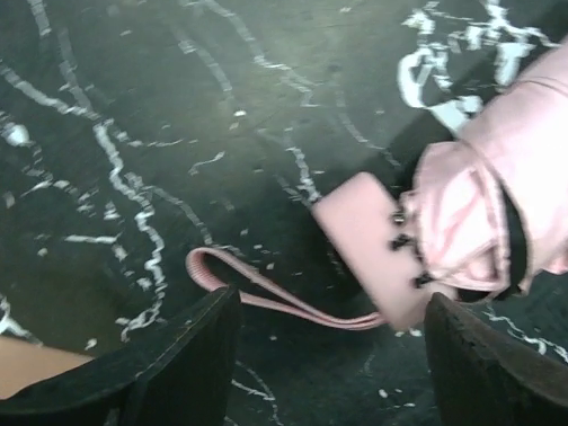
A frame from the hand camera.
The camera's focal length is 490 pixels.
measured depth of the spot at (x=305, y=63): 18.4cm
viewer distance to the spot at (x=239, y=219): 19.1cm
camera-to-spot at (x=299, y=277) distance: 19.4cm
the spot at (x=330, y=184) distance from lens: 18.9cm
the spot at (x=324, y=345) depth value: 19.7cm
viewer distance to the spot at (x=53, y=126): 18.7cm
